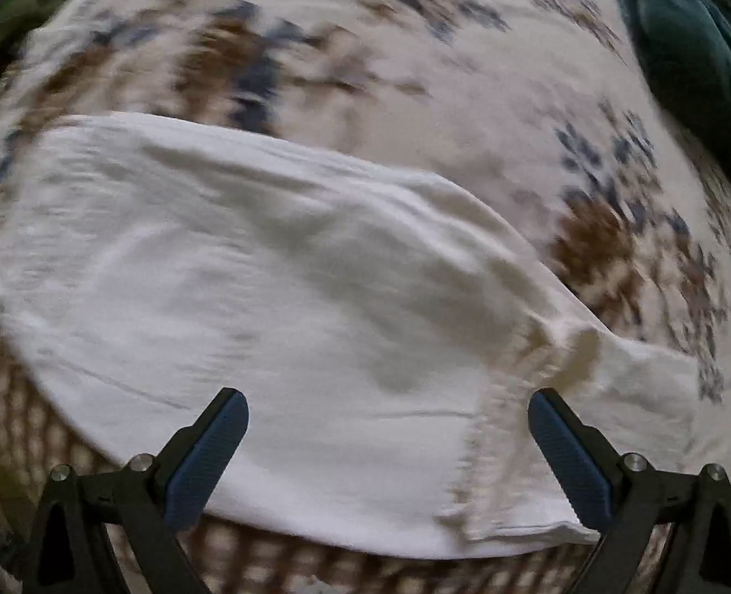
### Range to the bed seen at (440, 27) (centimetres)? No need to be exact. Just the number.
26

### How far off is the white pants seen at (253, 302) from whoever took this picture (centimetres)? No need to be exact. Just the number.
19

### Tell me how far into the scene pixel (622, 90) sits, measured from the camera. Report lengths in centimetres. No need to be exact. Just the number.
30

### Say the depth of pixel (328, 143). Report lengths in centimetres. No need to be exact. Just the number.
22

